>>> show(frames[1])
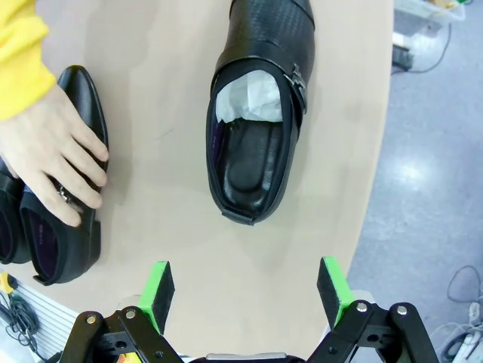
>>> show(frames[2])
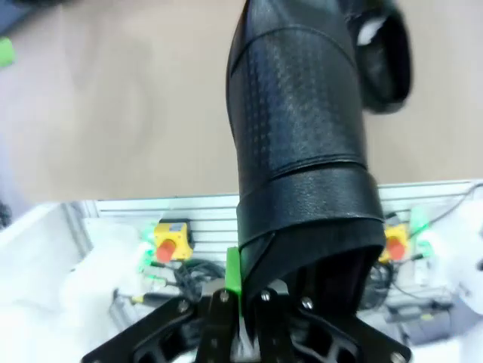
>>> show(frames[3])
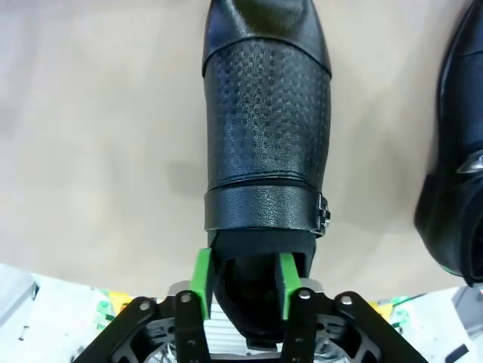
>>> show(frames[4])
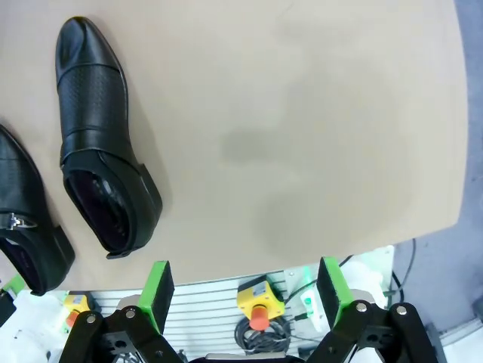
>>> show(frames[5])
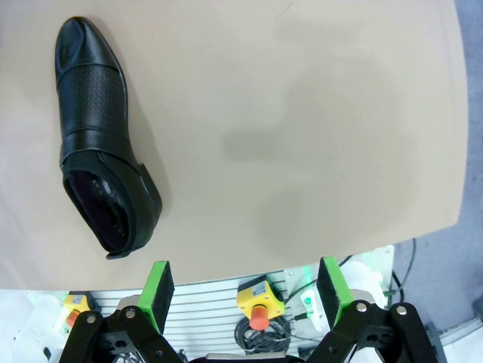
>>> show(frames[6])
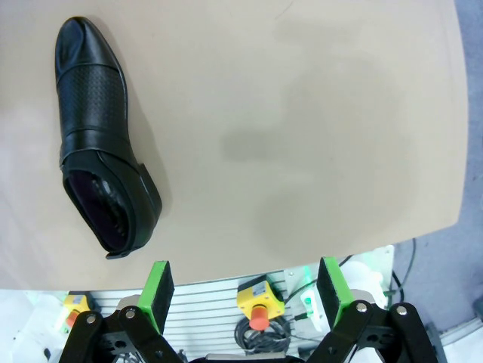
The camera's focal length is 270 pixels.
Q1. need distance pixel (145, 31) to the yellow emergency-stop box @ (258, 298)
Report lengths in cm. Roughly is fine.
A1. 49

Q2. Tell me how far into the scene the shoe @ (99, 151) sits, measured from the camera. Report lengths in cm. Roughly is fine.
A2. 23

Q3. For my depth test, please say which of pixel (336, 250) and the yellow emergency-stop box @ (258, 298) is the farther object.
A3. yellow emergency-stop box @ (258, 298)

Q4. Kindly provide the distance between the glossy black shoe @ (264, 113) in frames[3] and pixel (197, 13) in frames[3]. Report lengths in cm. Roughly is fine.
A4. 10

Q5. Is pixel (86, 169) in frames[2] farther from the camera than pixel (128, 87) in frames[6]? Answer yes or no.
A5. Yes.

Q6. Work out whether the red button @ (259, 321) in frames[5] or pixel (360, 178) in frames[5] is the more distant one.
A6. red button @ (259, 321) in frames[5]

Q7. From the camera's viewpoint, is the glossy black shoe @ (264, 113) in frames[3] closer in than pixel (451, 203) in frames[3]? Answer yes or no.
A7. Yes.

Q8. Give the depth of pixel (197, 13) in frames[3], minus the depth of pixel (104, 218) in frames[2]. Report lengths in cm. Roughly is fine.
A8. -50

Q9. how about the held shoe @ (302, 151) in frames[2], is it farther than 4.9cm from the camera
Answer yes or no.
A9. Yes.

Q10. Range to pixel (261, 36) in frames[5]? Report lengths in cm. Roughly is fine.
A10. 26

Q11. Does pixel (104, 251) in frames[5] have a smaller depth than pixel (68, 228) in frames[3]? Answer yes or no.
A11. No.

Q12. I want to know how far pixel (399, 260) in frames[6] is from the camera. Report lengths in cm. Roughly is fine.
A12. 135

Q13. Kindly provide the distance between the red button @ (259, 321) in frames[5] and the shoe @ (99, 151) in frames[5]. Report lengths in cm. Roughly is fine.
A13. 42

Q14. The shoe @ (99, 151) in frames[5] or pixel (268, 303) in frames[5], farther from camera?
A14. pixel (268, 303) in frames[5]

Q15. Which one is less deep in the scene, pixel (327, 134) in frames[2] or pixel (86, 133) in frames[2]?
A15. pixel (327, 134) in frames[2]

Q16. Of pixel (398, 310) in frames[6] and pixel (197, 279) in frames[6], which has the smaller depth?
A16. pixel (398, 310) in frames[6]

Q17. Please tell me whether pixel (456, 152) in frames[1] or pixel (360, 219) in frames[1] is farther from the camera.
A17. pixel (456, 152) in frames[1]

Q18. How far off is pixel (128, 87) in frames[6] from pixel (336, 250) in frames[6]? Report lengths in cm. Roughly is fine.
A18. 34

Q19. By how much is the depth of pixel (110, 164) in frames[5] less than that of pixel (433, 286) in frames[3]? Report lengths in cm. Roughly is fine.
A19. 9

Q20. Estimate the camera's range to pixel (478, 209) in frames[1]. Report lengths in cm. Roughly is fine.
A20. 104

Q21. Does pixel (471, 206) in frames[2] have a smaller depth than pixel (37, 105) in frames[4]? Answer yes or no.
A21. No.

